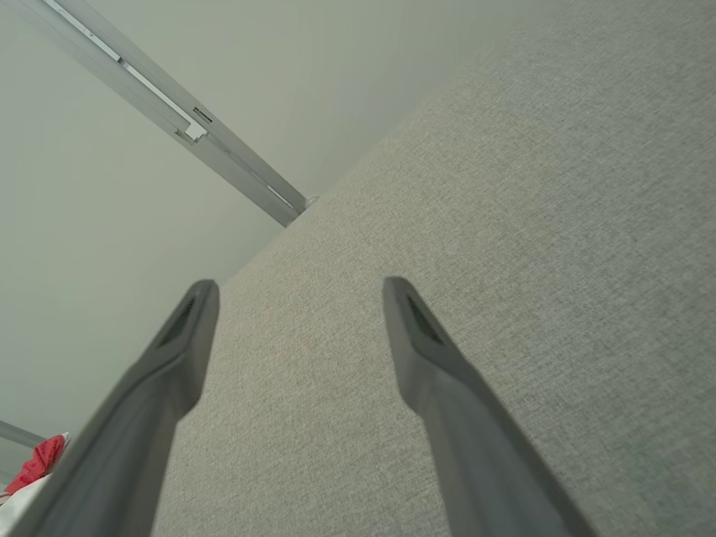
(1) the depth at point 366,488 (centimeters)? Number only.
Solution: 21.1
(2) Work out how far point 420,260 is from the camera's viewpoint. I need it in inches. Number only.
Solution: 10.9
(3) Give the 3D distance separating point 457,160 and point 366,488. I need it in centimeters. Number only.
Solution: 22.5
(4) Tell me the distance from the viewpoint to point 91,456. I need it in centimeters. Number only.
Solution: 5.7
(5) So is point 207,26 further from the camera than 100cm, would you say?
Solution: no
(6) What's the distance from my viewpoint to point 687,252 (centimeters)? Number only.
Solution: 18.5
